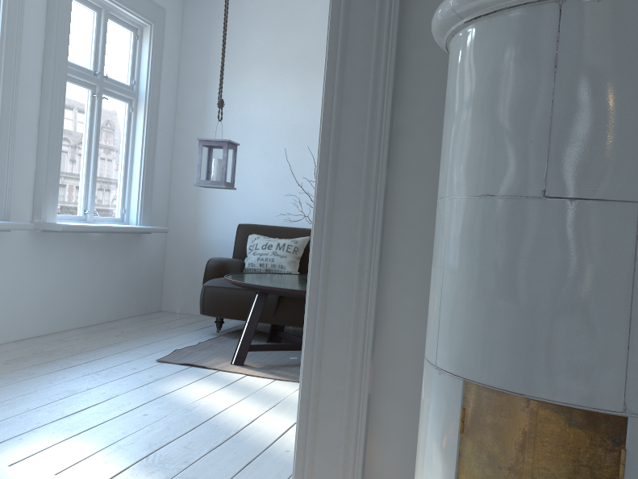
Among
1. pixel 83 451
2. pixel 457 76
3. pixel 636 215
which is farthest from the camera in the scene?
pixel 83 451

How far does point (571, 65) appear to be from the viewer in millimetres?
1108

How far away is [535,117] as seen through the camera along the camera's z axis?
1143 millimetres

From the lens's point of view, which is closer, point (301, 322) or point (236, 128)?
point (301, 322)

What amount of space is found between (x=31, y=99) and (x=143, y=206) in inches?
58.9

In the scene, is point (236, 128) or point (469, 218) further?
point (236, 128)

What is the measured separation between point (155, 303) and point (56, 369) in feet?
8.02

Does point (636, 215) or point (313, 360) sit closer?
point (636, 215)

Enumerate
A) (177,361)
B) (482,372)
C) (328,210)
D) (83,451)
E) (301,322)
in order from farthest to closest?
(301,322) → (177,361) → (83,451) → (328,210) → (482,372)

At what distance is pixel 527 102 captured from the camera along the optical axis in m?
1.16

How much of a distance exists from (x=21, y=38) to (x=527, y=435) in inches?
157

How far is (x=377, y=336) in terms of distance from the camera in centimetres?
180

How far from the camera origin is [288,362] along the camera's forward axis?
175 inches

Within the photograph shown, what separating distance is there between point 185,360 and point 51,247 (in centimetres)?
127

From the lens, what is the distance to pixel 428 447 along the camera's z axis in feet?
4.39

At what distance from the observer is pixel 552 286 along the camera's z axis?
3.66 ft

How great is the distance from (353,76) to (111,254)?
410 cm

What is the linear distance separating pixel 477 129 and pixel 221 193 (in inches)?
199

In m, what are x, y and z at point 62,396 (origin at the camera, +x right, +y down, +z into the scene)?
(-1.17, 0.72, 3.27)

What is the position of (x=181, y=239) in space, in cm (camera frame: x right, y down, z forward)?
(-121, 0, 628)

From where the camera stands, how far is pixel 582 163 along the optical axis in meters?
1.09

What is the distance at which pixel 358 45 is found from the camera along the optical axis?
176cm

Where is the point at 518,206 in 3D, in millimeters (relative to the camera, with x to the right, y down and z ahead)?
(322, -53, 1160)
